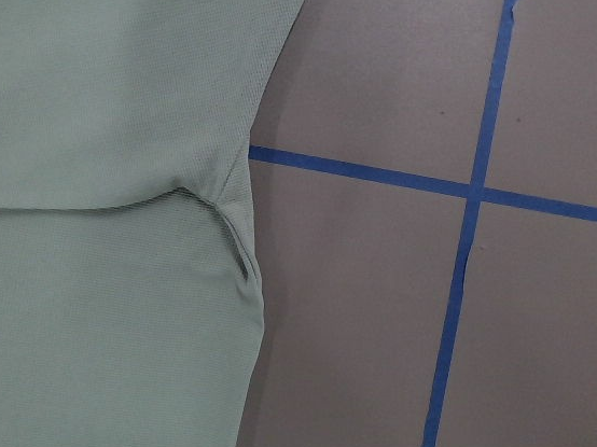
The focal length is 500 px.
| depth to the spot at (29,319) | 35.7 cm |
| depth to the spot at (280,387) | 35.7 cm |
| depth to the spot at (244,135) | 34.2 cm |
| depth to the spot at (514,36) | 34.8 cm |
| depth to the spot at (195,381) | 35.5 cm |
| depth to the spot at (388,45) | 35.0 cm |
